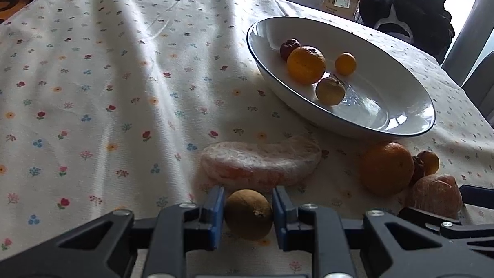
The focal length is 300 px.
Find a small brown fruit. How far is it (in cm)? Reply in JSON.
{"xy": [247, 214], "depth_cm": 12.3}
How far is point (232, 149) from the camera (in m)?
0.195
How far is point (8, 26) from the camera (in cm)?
24.4
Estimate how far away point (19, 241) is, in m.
0.117
